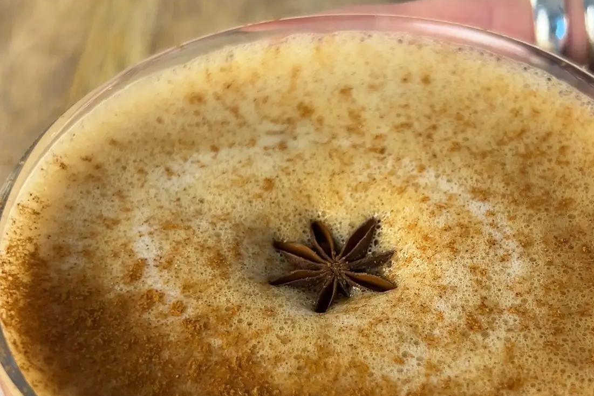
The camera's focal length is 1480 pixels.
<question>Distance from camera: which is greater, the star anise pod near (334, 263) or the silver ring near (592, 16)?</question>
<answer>I think the silver ring.</answer>
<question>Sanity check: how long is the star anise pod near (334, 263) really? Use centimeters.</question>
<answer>I'd guess 2.0 centimeters.</answer>
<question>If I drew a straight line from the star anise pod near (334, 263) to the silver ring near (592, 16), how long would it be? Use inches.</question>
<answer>Somewhere around 3.9 inches.</answer>
